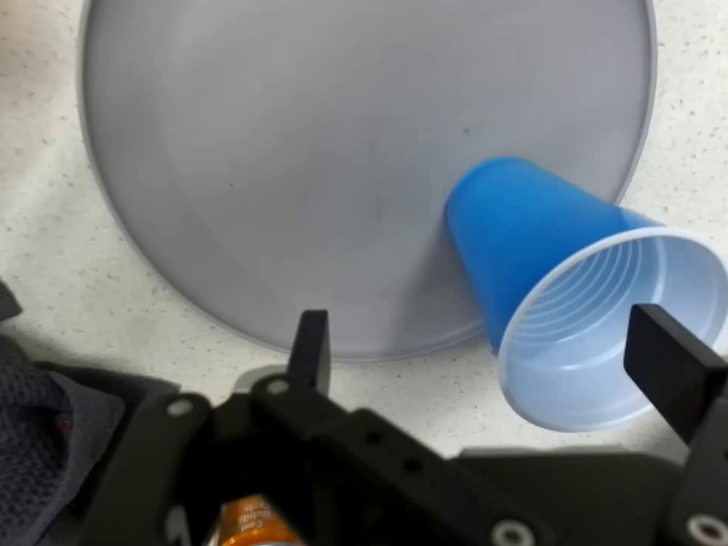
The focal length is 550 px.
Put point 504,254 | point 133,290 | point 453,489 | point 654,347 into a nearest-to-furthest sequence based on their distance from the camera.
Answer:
point 453,489 → point 654,347 → point 504,254 → point 133,290

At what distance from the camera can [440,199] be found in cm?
29.3

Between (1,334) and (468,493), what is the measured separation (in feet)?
1.02

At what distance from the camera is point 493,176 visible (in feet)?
0.88

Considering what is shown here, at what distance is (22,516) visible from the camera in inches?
11.14

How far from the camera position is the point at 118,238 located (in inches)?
11.23

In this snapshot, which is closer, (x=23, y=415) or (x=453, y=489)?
(x=453, y=489)

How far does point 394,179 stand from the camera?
0.933 feet

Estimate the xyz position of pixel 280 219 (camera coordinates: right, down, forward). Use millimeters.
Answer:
(-43, -28, 287)

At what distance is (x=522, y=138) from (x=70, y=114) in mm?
216

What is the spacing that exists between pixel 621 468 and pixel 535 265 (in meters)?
0.11

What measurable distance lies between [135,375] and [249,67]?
0.626 ft

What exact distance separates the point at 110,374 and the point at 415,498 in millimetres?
294

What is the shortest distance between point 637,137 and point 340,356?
0.20 meters

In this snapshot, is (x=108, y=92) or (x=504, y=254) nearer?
(x=504, y=254)

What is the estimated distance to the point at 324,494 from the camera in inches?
3.75

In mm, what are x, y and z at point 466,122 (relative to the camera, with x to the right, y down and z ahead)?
(51, -75, 274)

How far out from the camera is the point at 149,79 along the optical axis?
24.4cm

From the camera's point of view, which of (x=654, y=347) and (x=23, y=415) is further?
(x=23, y=415)

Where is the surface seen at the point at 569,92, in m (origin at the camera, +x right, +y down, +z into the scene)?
(0.102, -0.090, 0.271)

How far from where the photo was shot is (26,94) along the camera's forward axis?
247mm

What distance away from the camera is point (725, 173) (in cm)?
31.2

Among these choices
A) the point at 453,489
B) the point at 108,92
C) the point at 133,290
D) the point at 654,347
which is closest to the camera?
the point at 453,489
